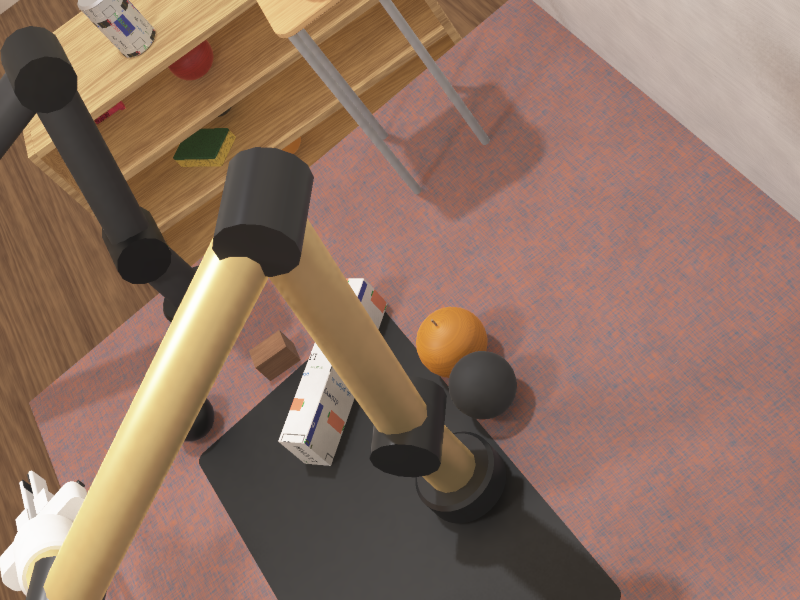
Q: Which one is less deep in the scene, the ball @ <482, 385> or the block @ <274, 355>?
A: Going with the ball.
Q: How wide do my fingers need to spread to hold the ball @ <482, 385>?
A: The ball @ <482, 385>: about 0.06 m.
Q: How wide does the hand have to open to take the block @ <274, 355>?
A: I'd put it at 0.05 m.
